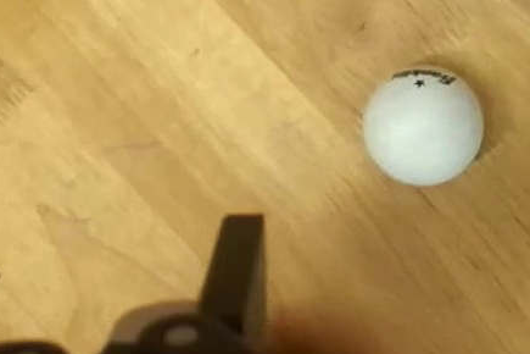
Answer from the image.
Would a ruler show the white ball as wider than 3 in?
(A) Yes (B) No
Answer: B
